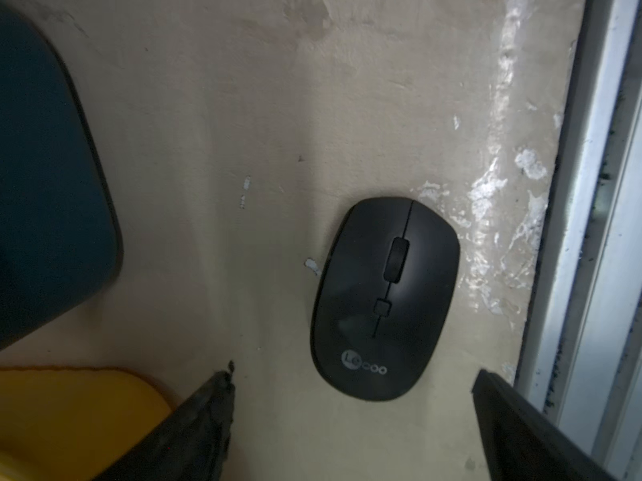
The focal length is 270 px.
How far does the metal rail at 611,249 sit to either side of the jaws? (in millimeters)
right: 112
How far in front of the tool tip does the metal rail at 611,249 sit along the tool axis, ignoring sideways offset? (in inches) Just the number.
1.6
